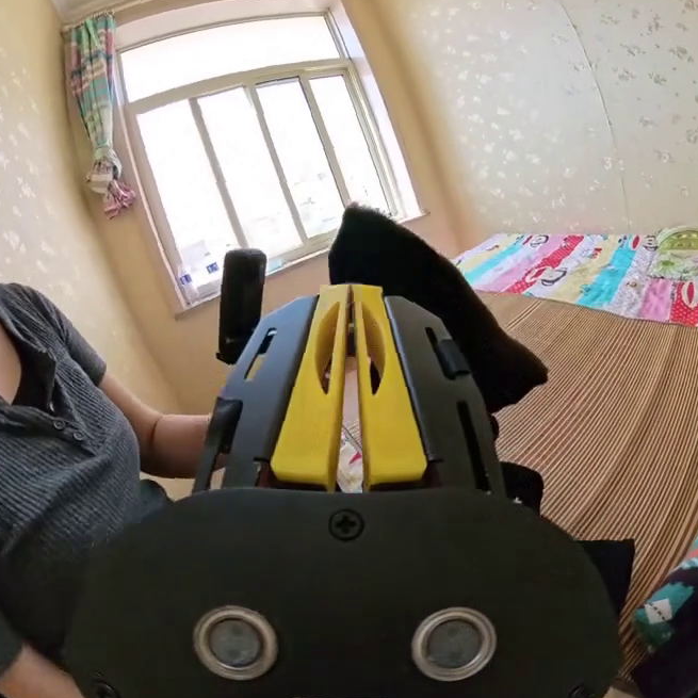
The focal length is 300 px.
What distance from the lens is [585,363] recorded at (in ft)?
2.06

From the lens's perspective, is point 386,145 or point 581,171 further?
point 386,145

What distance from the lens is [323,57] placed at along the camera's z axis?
1.69 meters

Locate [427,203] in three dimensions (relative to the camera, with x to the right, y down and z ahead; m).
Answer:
(0.634, -1.136, 2.111)

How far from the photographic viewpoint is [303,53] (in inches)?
64.15

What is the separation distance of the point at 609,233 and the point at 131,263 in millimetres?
2834

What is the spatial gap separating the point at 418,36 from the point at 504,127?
1.04 metres

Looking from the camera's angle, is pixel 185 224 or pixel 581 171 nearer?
pixel 581 171

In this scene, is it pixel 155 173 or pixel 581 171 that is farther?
pixel 155 173

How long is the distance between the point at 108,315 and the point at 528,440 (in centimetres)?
191.0

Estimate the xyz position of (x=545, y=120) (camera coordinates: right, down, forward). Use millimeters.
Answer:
(1095, -1185, 1090)

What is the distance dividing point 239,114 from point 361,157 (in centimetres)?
102.7

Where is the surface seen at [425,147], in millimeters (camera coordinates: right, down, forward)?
(630, -1585, 1974)

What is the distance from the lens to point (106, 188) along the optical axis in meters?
1.20

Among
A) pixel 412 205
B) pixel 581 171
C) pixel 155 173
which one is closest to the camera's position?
pixel 581 171

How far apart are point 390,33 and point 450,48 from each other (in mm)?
735

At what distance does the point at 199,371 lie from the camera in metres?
1.94

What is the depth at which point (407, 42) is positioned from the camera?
4.813 feet

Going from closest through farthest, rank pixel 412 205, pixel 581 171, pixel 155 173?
1. pixel 581 171
2. pixel 155 173
3. pixel 412 205

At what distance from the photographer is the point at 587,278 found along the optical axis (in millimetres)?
921

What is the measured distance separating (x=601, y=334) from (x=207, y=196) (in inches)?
89.13

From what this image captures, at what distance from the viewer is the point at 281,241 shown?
2013 millimetres

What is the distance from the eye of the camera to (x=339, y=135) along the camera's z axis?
76.70 inches
